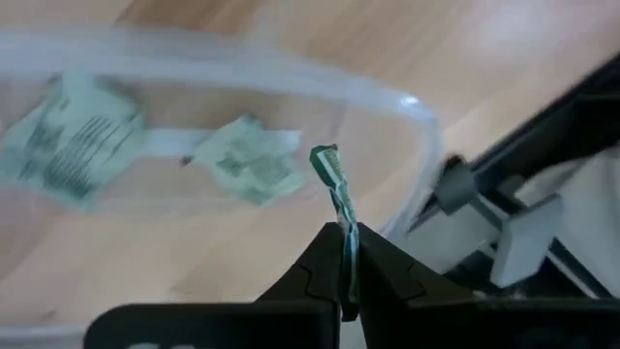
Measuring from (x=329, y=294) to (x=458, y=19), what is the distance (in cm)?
11.6

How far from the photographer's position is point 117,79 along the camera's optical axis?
0.09 metres

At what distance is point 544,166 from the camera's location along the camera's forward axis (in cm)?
21.7

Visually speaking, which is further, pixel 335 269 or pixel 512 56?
pixel 512 56

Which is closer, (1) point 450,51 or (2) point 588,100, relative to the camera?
(1) point 450,51

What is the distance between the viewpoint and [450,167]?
182 millimetres

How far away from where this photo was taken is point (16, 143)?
0.09 metres

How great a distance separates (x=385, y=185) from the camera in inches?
6.86

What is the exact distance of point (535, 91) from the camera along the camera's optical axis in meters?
0.17

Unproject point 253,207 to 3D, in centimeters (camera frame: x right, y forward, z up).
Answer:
(-2.8, 14.8, -1.4)

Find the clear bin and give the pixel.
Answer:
(407, 107)

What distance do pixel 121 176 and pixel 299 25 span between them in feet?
0.27

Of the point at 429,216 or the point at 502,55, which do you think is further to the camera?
the point at 429,216

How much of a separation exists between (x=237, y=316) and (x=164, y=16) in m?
0.09

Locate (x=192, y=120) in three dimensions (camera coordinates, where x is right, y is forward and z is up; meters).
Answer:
(-0.042, 0.110, 0.020)

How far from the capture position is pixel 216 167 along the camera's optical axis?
12.6 cm

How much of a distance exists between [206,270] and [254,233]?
0.03 metres

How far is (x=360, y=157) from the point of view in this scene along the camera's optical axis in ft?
0.50
